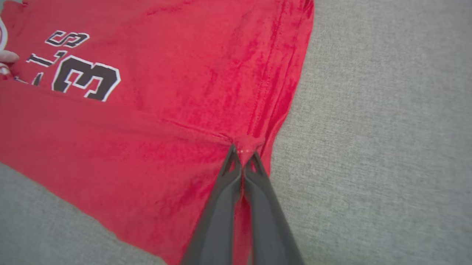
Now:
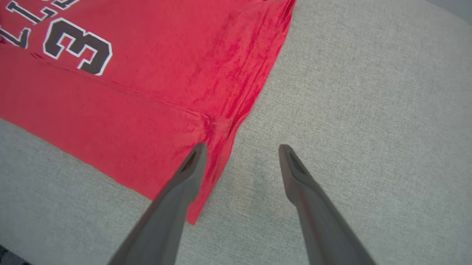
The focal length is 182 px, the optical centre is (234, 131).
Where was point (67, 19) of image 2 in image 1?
[76, 56]
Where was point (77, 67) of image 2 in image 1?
[82, 99]
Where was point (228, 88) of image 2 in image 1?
[255, 89]
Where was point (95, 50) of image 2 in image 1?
[101, 78]
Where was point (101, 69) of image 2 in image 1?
[105, 95]
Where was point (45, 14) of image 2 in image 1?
[58, 57]
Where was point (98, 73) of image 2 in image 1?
[102, 99]
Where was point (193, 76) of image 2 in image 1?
[209, 84]
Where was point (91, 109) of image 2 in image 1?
[92, 141]
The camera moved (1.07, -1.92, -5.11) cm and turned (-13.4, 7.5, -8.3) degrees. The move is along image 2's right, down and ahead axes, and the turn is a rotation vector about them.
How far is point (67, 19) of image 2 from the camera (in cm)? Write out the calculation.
Match in image 1: (76, 56)
Lens distortion: too large to triangulate
Depth ≈ 18.9 cm
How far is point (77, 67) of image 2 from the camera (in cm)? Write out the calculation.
Match in image 1: (82, 99)
Lens distortion: too large to triangulate
Depth ≈ 18.2 cm
